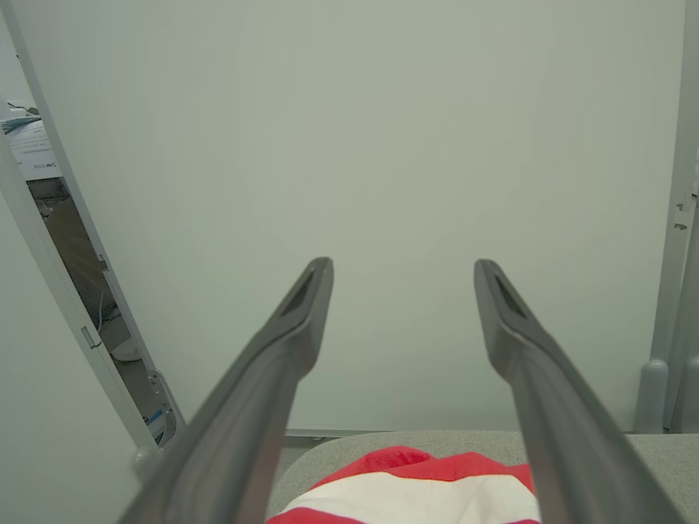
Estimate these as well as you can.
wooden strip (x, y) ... Not in the image.
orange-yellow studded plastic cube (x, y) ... No orange-yellow studded plastic cube visible.
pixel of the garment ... x=414, y=488
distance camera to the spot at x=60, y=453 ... 47.5 centimeters.
